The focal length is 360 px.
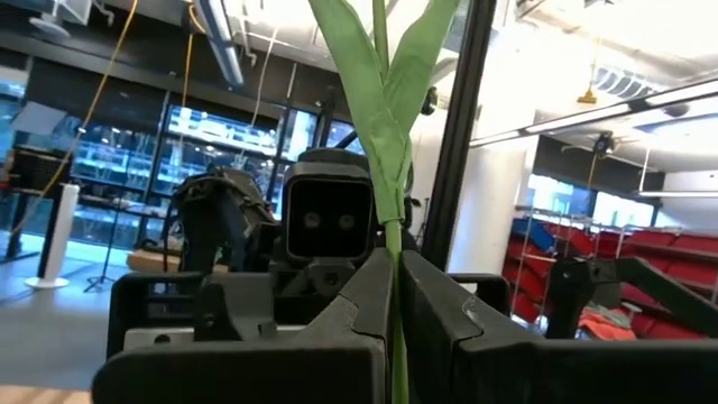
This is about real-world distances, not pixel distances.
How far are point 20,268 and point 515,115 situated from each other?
4.86 m

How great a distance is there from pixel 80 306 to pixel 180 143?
6.673 feet

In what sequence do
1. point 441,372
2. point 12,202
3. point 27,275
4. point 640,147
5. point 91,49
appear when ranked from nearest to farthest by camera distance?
point 441,372 < point 27,275 < point 12,202 < point 91,49 < point 640,147

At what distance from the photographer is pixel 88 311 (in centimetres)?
267.9

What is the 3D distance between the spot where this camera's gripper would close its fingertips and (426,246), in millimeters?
470

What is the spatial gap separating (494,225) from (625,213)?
2.00 m

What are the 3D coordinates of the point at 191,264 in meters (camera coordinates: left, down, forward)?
(0.238, 0.082, 0.502)

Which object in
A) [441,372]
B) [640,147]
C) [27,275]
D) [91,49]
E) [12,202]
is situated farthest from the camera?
[640,147]

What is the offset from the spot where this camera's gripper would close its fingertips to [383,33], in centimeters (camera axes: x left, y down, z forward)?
(0.4, -7.4, 0.6)

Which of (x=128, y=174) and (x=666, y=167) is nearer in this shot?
(x=128, y=174)

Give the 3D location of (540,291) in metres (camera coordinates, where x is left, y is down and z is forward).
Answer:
(-1.920, 0.927, 3.910)

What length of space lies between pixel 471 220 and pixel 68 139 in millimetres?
4390

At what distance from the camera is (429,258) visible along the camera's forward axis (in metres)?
0.56

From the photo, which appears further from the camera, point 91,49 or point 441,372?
point 91,49

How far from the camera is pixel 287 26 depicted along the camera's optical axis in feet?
13.20

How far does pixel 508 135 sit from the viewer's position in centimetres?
365.3

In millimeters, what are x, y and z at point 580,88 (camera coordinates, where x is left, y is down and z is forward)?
(-2078, -1120, 3436)

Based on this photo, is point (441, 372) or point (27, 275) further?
point (27, 275)

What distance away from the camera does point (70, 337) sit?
2273 mm

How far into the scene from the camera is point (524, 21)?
9.976 ft

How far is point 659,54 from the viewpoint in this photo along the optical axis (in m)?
3.16

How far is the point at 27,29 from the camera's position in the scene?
3804mm

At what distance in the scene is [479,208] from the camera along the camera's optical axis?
4.15 meters

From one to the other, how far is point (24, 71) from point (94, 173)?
4.245ft

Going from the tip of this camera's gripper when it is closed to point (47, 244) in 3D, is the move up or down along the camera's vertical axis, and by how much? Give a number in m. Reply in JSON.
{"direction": "down", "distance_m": 0.309}

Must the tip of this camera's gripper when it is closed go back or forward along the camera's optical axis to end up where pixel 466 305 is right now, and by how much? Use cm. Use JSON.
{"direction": "back", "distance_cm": 4.0}

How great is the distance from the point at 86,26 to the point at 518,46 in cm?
454.7
